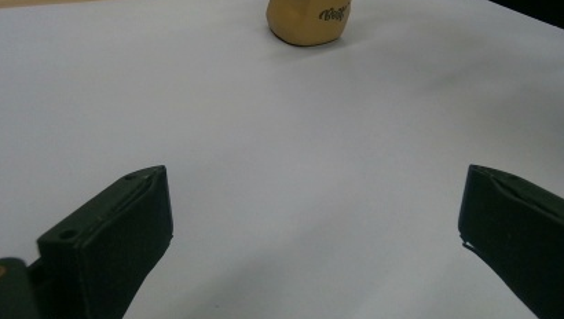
Operator: How far away from the viewer does pixel (286, 277) sit (m)? Reply in plain English.
Robot: The camera is 0.139 meters from pixel (286, 277).
Operator: How far is pixel (224, 290) from pixel (286, 277) (m)? Reply in plain English.
Robot: The distance is about 0.028 meters.
Operator: How far is pixel (224, 290) from me, looking through this camera (m)? Reply in plain English.
Robot: It's about 0.131 meters away.
Operator: What is the depth value of pixel (135, 237) (m)? Reply in plain English.
Robot: Looks like 0.069 meters.
Operator: Length of the straight line joining pixel (252, 21) and pixel (527, 239) (m)? Reply in plain English.
Robot: That's roughly 0.322 meters.
Operator: I'd like the distance from the camera to pixel (252, 21). (in m) Reply in plain English.
Robot: Somewhere near 0.327 meters.
